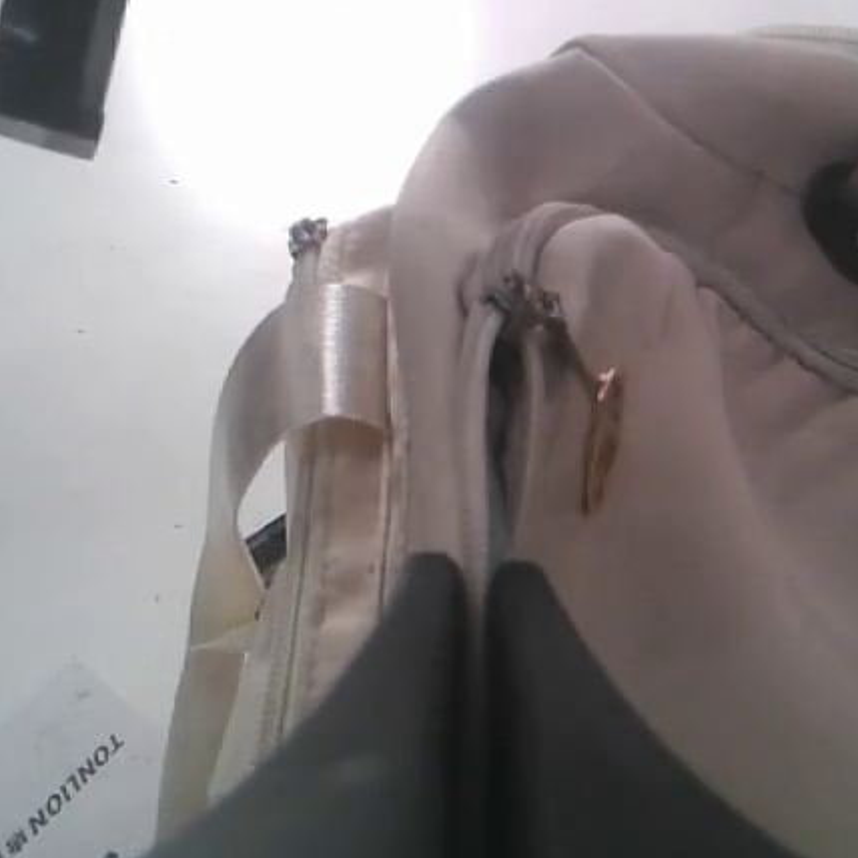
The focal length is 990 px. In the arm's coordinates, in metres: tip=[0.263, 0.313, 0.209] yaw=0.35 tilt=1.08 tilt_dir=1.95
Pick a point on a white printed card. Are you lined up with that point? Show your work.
White printed card: at (21, 800)
Spot straight below the gripper: below the picture
Error right in the picture: about -0.139 m
Error up in the picture: about 0.043 m
Picture right, in the arm's axes = (cos(yaw), sin(yaw)) = (cos(0.35), sin(0.35)) = (0.939, 0.343)
Picture up, in the arm's axes = (-sin(yaw), cos(yaw)) = (-0.343, 0.939)
Move = error right * picture right + error up * picture up = -0.139 * (0.939, 0.343) + 0.043 * (-0.343, 0.939) = (-0.145, -0.007) m
Target = tip + move = (0.263, 0.313) + (-0.145, -0.007) = (0.118, 0.306) m
Distance to move = sqrt((-0.145)^2 + (-0.007)^2) = 0.145 m
Lined up (within 0.02 m)? 0.145 >= 0.02, so no
